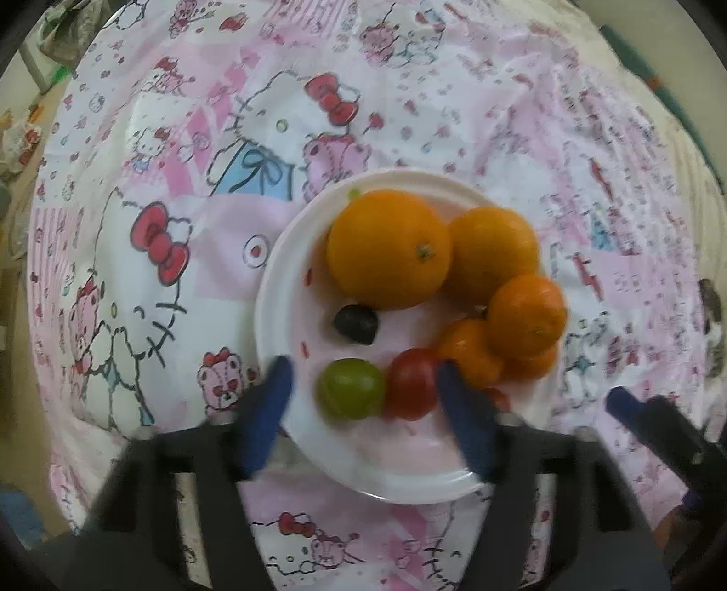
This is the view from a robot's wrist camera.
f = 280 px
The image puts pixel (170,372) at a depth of 0.117m.
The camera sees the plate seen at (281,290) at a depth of 0.132m.
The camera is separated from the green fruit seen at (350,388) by 0.127m.
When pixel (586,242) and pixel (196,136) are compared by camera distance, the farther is pixel (586,242).
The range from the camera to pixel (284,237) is 0.134m.
